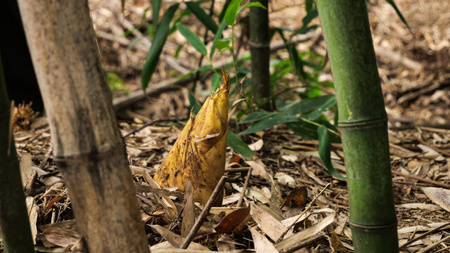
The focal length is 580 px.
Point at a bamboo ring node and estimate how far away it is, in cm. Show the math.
Pixel: (362, 123)
Edges: (339, 125), (387, 121)
Apparent span = √((387 − 339)² + (125 − 121)²) = 48 px
Actual span ≈ 6.9 cm
Distance = focal length × actual span / apparent span = 580 × 6.9 / 48 = 83.4 cm
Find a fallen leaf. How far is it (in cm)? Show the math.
Pixel: (169, 246)
Edges: (150, 247), (209, 249)
Apparent span = √((209 − 150)² + (249 − 247)²) = 59 px
Actual span ≈ 9.5 cm
Distance = focal length × actual span / apparent span = 580 × 9.5 / 59 = 93.4 cm
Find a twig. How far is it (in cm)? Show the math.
Pixel: (204, 213)
Edges: (183, 248), (226, 176)
Apparent span = √((226 − 183)² + (248 − 176)²) = 84 px
Actual span ≈ 12.5 cm
Distance = focal length × actual span / apparent span = 580 × 12.5 / 84 = 86.3 cm
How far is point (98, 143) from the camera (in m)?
0.739
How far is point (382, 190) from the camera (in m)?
0.847
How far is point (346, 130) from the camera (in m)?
0.848
